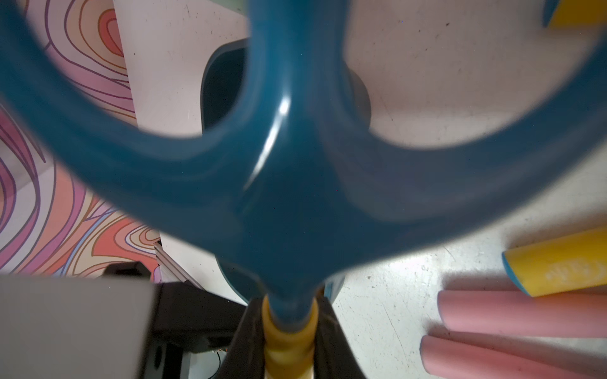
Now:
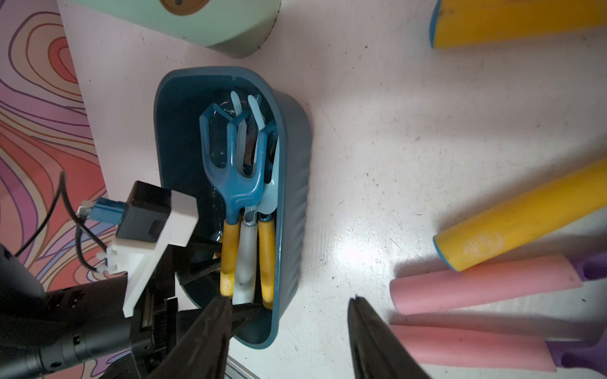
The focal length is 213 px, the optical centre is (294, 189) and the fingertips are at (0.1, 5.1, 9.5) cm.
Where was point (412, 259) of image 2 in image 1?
[467, 272]
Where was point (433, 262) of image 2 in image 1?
[494, 280]
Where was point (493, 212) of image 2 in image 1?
[594, 236]
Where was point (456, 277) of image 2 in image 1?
[527, 302]
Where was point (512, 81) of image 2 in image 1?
out of view
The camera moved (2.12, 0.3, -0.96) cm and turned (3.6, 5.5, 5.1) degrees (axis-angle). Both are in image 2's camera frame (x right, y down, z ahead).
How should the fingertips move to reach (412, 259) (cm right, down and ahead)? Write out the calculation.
Match in image 1: (467, 272)
Lens distortion: small
With the camera's turn undone = (467, 272) rotated by (-3.6, -5.5, -5.1) degrees = (446, 267)
Parallax in x = 446 − 412 = 34 px
Pixels from centre = 446 − 294 = 152 px
Depth = (focal length × move right − pixels from centre × move ahead) / parallax = (213 × 2.12 − 152 × (-0.96)) / 34 = (451.56 − (-145.92)) / 34 = 597.48 / 34 = 17.6 cm
Right of the camera ≈ 9.8 cm
Down from the camera ≈ 5.4 cm
From the fingertips = (right, down, depth) − fingertips = (9.8, 5.4, 17.6) − (0.1, 5.1, 9.5) = (9.7, 0.3, 8.1) cm
Between the fingers? no
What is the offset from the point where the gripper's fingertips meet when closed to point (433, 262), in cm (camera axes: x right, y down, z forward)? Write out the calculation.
Match in image 1: (494, 280)
Lens distortion: small
With the camera's turn undone = (494, 280) rotated by (-3.6, -5.5, -5.1) degrees = (470, 272)
Parallax in x = 470 − 433 = 37 px
Pixels from centre = 470 − 294 = 176 px
Depth = (focal length × move right − pixels from centre × move ahead) / parallax = (213 × 2.12 − 176 × (-0.96)) / 37 = (451.56 − (-168.96)) / 37 = 620.52 / 37 = 16.8 cm
Right of the camera ≈ 11.0 cm
Down from the camera ≈ 5.5 cm
From the fingertips = (right, down, depth) − fingertips = (11.0, 5.5, 16.8) − (0.1, 5.1, 9.5) = (10.9, 0.4, 7.3) cm
Between the fingers? no
